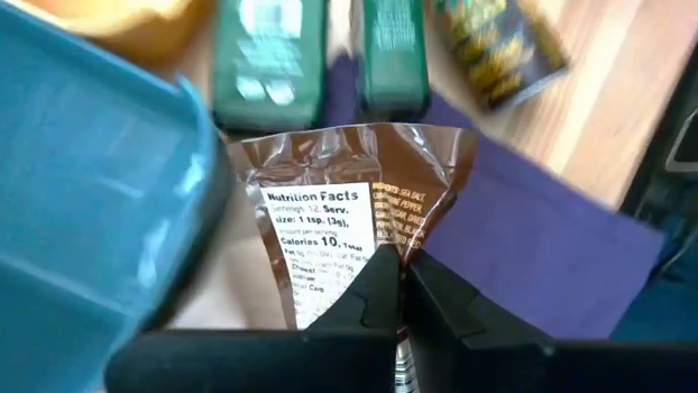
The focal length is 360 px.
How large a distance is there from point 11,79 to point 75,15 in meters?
0.050

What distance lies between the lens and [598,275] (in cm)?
20.8

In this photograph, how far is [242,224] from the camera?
0.197 m

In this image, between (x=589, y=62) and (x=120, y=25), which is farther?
(x=589, y=62)

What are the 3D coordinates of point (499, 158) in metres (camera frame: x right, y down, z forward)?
(0.094, -0.024, 0.225)

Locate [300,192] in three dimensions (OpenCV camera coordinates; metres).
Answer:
(-0.015, -0.001, 0.116)

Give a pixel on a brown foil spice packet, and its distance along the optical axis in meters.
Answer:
[343,207], 0.110 meters

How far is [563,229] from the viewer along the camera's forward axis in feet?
0.715

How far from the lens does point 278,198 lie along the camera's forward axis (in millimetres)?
119

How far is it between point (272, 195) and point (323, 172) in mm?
21

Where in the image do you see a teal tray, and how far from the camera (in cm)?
(85, 174), 20.9 cm

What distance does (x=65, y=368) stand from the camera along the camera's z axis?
6.17 inches

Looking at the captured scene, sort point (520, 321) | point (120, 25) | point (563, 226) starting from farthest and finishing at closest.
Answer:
point (563, 226) → point (120, 25) → point (520, 321)

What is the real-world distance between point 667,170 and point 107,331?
1.119 ft

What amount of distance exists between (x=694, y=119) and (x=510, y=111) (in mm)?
113

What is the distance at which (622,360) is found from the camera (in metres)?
0.034

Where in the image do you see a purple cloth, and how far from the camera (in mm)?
[533,240], 222 mm

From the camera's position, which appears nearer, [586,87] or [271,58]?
[271,58]

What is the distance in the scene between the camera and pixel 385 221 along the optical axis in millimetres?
104

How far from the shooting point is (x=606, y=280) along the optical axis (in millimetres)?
206
